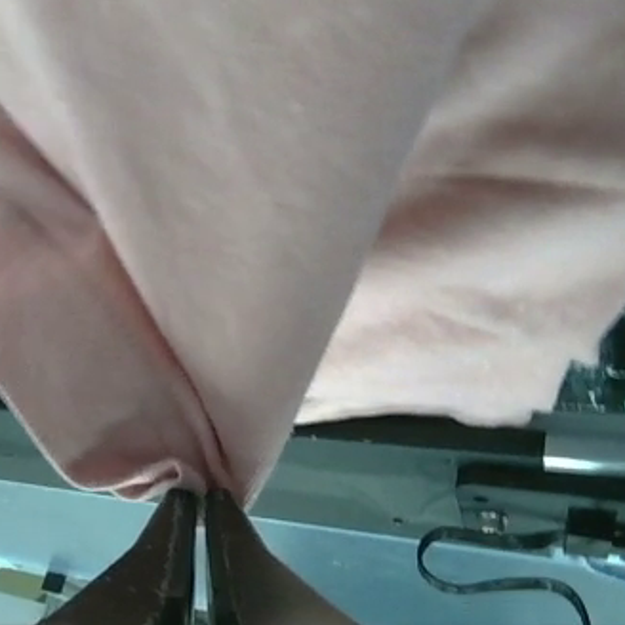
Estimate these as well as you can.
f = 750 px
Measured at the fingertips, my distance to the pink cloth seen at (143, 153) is 70 millimeters.
